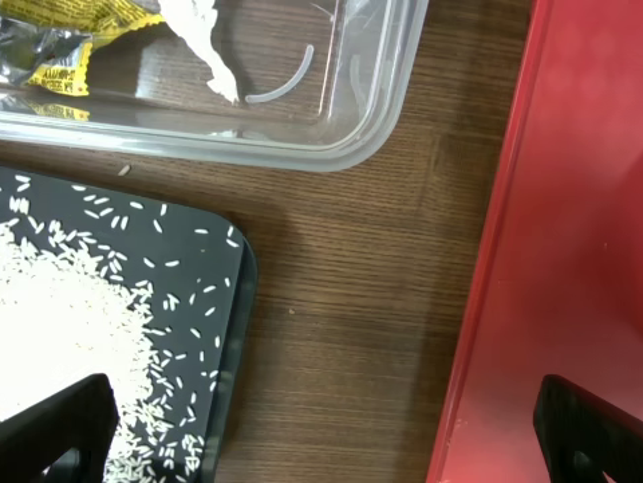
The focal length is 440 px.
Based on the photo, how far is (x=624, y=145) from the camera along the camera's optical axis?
216mm

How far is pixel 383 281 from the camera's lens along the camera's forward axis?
0.746 feet

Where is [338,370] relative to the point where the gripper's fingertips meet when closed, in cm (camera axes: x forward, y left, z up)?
(14.4, -0.9, -3.7)

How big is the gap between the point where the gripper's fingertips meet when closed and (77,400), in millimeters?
49

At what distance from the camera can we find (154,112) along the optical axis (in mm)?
197

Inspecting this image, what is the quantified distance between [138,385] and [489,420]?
0.650 feet

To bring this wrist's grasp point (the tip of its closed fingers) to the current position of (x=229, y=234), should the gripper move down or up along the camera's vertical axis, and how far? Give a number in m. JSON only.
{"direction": "up", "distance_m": 0.038}

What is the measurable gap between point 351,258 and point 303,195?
1.60 inches

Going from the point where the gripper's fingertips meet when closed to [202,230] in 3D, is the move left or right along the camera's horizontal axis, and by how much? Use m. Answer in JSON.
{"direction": "left", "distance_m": 0.058}

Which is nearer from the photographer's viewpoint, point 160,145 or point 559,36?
point 160,145

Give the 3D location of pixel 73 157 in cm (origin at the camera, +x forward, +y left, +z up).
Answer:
(20.2, 11.5, 3.9)

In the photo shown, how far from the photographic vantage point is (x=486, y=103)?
20.8 cm

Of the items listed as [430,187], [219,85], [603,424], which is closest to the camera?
[603,424]

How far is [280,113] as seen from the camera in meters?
0.201

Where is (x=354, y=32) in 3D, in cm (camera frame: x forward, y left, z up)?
(19.3, -1.5, 9.3)

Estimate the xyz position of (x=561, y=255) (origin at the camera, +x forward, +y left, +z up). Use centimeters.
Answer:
(22.9, -12.8, -0.7)

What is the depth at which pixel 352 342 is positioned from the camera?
235 mm

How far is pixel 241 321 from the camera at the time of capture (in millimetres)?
225

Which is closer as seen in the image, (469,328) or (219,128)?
(219,128)

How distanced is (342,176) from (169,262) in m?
0.094

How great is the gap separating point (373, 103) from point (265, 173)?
111 mm

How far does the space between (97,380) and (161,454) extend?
0.591 ft

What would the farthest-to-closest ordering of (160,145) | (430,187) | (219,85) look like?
(430,187)
(219,85)
(160,145)

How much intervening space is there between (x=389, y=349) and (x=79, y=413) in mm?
178

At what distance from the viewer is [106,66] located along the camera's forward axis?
0.191 metres

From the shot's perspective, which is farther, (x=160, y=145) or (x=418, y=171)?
(x=418, y=171)

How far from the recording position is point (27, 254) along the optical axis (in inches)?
8.17
